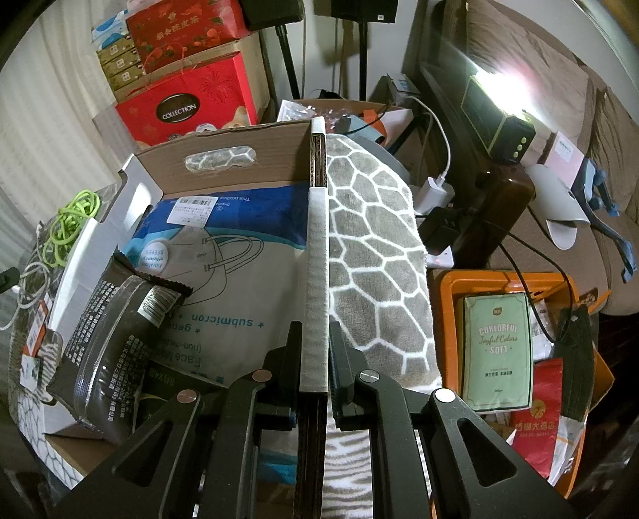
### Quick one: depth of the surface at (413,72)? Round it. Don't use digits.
twenty-four inches

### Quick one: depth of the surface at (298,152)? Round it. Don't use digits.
seven inches

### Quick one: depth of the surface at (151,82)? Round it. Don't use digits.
fifteen inches

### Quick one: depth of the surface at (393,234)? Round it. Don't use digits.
seven inches

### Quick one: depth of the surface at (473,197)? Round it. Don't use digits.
twelve inches

